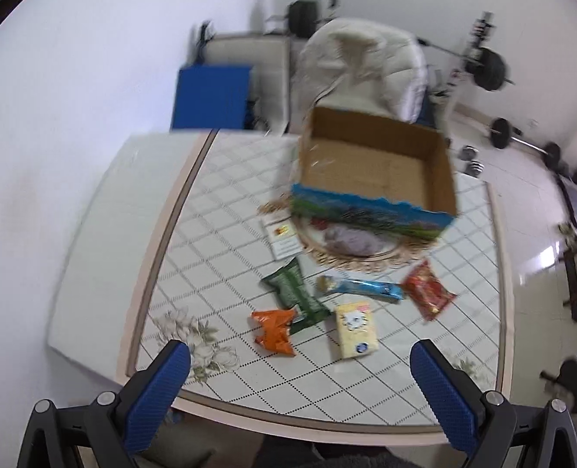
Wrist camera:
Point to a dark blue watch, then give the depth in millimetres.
no dark blue watch visible

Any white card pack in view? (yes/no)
yes

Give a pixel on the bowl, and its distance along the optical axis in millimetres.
bowl not visible

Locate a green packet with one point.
x=296, y=291

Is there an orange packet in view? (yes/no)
yes

